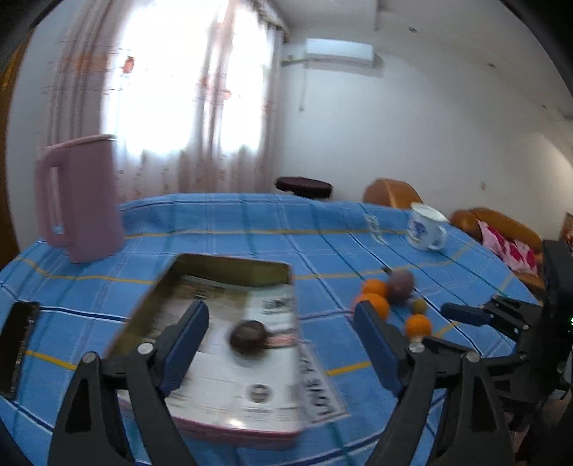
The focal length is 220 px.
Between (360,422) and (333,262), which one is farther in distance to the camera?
(333,262)

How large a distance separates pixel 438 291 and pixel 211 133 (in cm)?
159.0

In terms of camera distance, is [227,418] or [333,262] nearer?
[227,418]

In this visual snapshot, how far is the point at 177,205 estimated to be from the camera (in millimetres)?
427

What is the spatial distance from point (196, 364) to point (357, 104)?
2748 mm

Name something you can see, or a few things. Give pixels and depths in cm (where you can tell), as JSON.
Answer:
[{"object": "blue checked tablecloth", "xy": [222, 222], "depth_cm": 43.7}, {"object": "pink tin box", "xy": [229, 426], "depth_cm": 12.0}, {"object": "black phone", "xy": [18, 344]}, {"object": "pink jug", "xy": [81, 200]}, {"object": "sofa", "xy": [501, 229]}]

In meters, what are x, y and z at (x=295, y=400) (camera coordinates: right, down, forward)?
(0.012, 0.127, 0.146)

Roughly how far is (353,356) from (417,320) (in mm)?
90

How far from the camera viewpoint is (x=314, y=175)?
8.324 feet

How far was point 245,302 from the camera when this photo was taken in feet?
0.851

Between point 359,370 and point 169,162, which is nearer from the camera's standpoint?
point 359,370

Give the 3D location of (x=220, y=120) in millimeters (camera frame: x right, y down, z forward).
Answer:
(-448, -938, 1409)

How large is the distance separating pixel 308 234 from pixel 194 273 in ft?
0.864

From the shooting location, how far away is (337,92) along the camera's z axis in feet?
6.745

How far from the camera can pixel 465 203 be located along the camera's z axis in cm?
204.5

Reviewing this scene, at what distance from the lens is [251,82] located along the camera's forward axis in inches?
65.46

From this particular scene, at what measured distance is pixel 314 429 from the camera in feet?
0.409

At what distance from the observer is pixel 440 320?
242 millimetres
